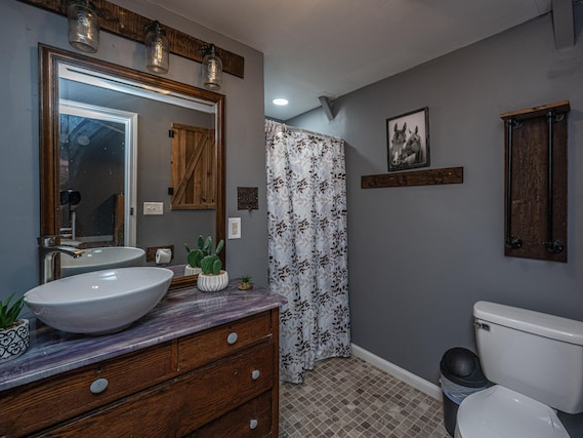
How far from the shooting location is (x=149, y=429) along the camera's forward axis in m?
1.02

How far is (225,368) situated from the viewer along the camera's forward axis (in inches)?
47.5

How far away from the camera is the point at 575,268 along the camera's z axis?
1.36m

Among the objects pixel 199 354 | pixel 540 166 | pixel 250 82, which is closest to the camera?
pixel 199 354

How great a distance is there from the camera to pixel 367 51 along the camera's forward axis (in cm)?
183

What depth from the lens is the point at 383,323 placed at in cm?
228

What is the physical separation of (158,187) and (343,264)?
1655mm

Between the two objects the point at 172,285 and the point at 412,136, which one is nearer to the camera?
the point at 172,285

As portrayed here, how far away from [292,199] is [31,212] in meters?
1.48

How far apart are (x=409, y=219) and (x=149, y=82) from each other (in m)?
1.86

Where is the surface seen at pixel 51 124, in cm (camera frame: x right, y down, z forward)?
(-99, -39, 121)

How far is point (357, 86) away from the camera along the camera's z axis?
92.8 inches

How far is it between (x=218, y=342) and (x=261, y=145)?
122cm

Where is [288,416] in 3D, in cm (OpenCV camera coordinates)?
(-1, 126, 179)

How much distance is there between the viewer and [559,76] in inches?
54.9

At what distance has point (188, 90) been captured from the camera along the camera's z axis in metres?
1.58

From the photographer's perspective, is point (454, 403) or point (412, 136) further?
point (412, 136)

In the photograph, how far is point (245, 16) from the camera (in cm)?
153

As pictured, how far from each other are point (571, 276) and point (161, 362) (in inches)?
76.9

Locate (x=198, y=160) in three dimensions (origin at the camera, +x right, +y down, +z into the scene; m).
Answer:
(-0.53, -0.33, 1.63)

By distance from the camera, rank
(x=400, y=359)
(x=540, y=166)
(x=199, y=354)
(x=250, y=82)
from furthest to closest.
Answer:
(x=400, y=359)
(x=250, y=82)
(x=540, y=166)
(x=199, y=354)

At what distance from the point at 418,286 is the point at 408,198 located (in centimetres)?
66
